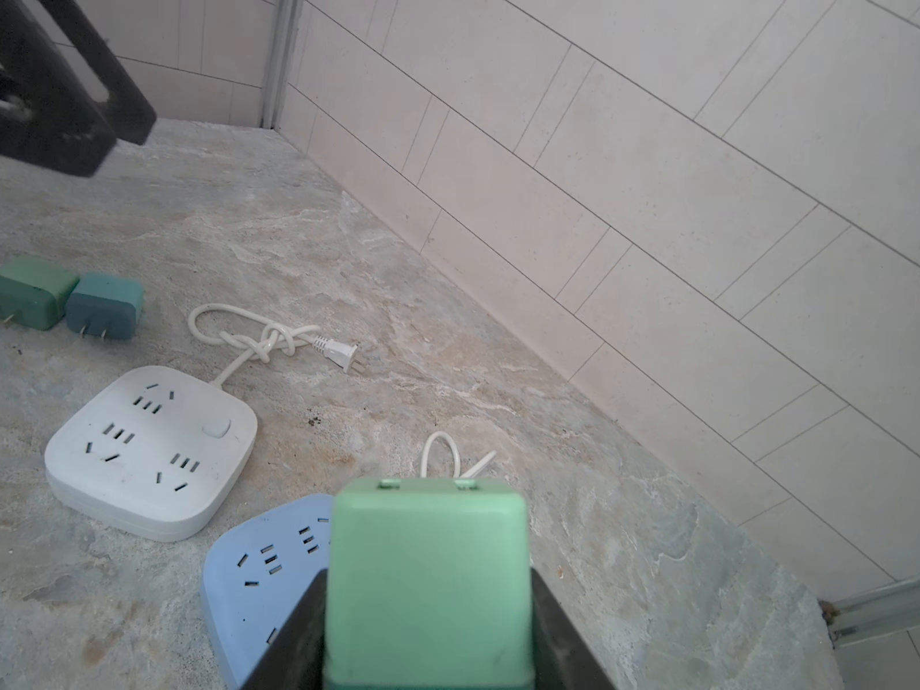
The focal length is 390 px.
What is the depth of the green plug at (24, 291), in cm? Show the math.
Actual size ≈ 5.1 cm
Edge pixels: (19, 323), (31, 257)
Apparent size = √((31 - 19)² + (323 - 257)²) = 67 px
Distance from the camera = focal length · actual size / apparent size = 390 · 5.1 / 67 = 29.7 cm
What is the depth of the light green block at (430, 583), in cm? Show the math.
Actual size ≈ 3.9 cm
Edge pixels: (328, 583), (529, 583)
Apparent size = 529 - 328 = 201 px
Distance from the camera = focal length · actual size / apparent size = 390 · 3.9 / 201 = 7.6 cm
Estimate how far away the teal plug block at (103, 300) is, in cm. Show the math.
Actual size ≈ 5.0 cm
Edge pixels: (100, 336), (107, 274)
Apparent size = √((107 - 100)² + (336 - 274)²) = 62 px
Distance from the camera = focal length · actual size / apparent size = 390 · 5.0 / 62 = 31.5 cm
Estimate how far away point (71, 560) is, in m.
0.216
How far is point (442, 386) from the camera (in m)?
0.461
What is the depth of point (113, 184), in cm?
43.7
